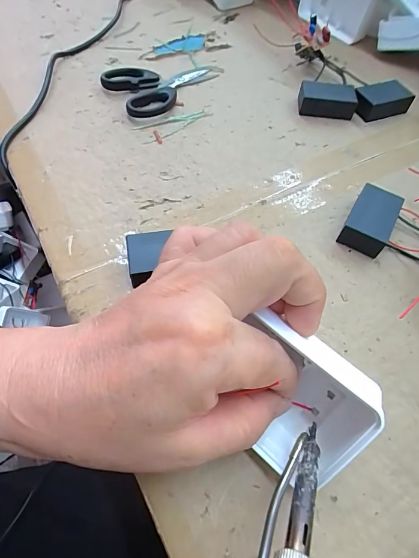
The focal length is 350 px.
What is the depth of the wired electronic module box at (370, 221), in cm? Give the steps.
Edges: (385, 190), (357, 251)
Actual span ≈ 4.7 cm
Span in pixels = √((385 - 357)² + (251 - 190)²) = 67 px
Depth = focal length × actual span / span in pixels = 350 × 4.7 / 67 = 24.6 cm
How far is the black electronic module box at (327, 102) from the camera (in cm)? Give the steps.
Edges: (297, 96), (357, 103)
Actual span ≈ 5.6 cm
Span in pixels = √((357 - 297)² + (103 - 96)²) = 60 px
Depth = focal length × actual span / span in pixels = 350 × 5.6 / 60 = 32.7 cm
